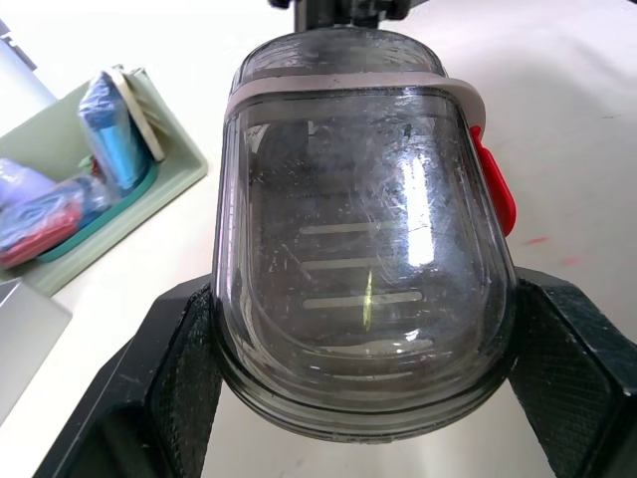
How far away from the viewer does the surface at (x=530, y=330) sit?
about 0.077 m
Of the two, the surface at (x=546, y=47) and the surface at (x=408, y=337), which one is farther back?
the surface at (x=546, y=47)
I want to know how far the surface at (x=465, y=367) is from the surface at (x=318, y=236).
about 0.038 m
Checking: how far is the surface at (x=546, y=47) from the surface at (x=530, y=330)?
about 0.327 m
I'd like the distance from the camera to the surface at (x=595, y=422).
about 0.060 m
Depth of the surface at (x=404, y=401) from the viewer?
about 0.070 m
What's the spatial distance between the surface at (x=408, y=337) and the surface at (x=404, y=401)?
about 0.011 m
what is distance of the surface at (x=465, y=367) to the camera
about 0.072 m
